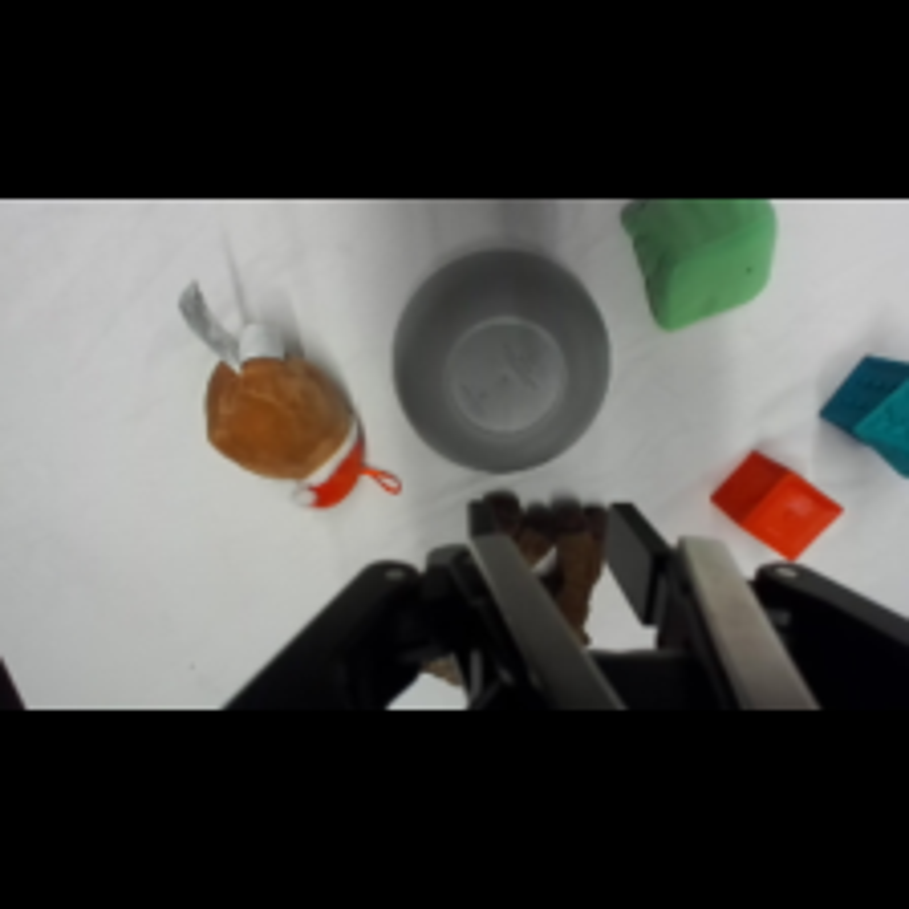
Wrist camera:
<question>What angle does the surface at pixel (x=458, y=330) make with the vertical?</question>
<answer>65 degrees</answer>
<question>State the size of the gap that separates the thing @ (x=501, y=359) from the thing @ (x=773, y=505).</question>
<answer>135 mm</answer>
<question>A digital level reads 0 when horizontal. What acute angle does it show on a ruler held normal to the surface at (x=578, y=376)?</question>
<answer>57 degrees</answer>
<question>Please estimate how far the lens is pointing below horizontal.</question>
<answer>74 degrees</answer>
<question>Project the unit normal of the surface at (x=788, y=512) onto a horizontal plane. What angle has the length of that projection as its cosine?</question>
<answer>87 degrees</answer>
